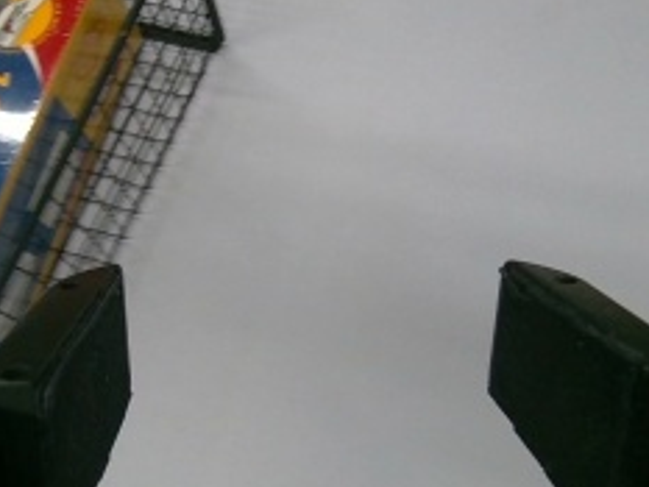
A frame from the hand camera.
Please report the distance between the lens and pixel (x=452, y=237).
25.9 cm

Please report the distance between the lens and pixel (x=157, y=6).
30.3 cm

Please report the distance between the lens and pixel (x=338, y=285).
25.4 cm

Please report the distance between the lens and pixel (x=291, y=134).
27.9 cm

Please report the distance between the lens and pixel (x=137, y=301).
25.5 cm

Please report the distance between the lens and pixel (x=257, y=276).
25.7 cm

